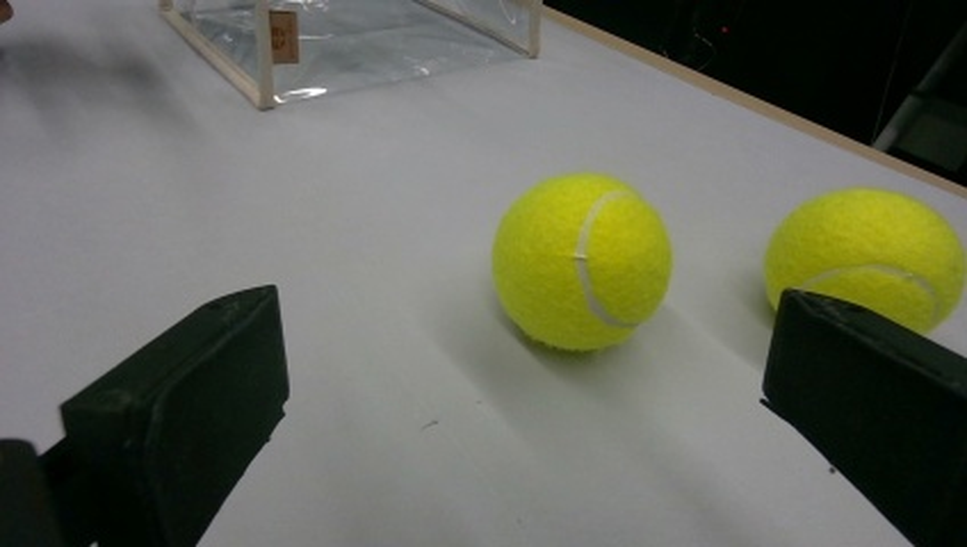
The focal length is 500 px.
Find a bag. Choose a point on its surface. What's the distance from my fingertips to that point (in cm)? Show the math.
Where the fingertips would meet: pixel (521, 301), depth ≈ 11.2 cm
Bag: pixel (343, 35), depth ≈ 43.3 cm
Ahead = object depth − fingertip depth = 43.3 − 11.2 = 32.1 cm
Right of the fingertips ≈ -13.1 cm
Down from the fingertips ≈ -21.5 cm
Distance = √(ahead² + right² + down²) = √(32.1² + (-13.1)² + (-21.5)²) = 40.8 cm
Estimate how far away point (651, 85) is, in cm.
42.6
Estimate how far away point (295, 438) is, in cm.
16.1
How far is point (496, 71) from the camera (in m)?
0.412
